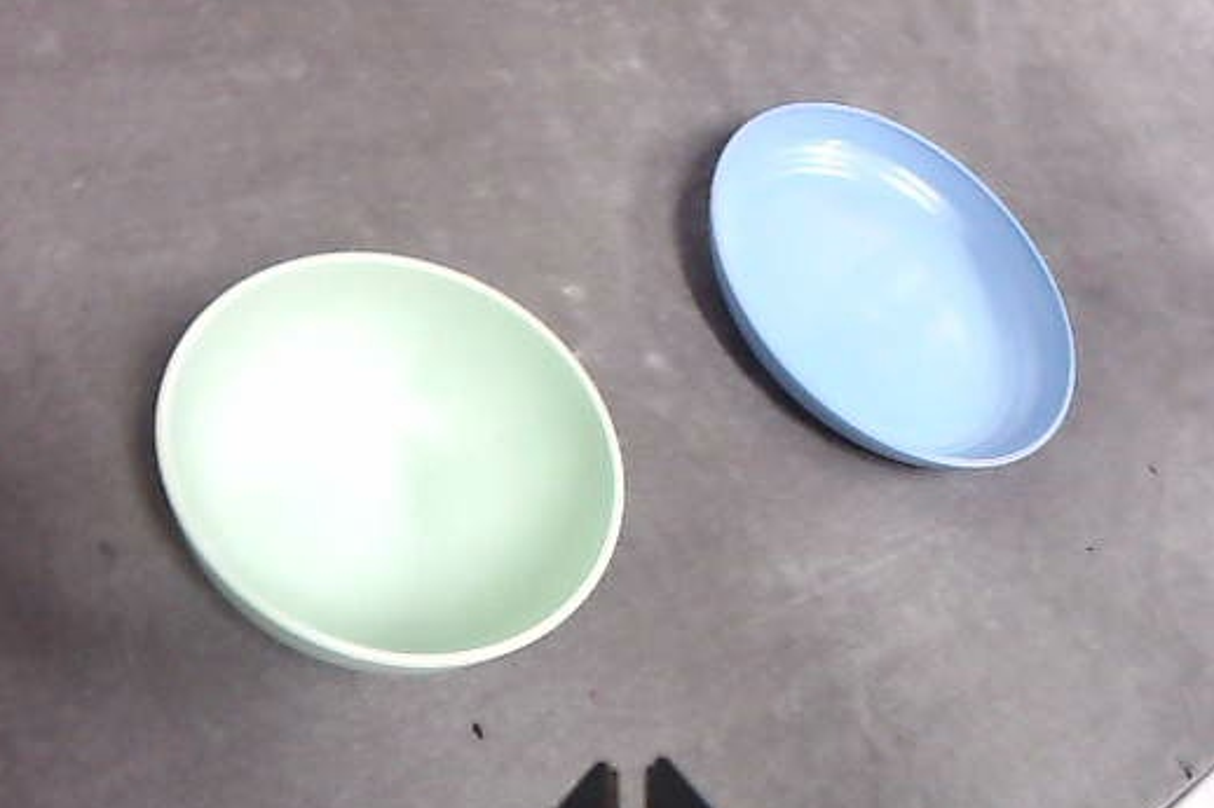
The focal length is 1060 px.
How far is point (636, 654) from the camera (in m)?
0.38
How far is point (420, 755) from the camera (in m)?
0.33
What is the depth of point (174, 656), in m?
0.32
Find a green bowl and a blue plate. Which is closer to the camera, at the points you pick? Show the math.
Green bowl: at (390, 460), depth ≈ 36.5 cm
Blue plate: at (884, 284), depth ≈ 52.3 cm
Compare the depths: 36.5 < 52.3
Answer: green bowl
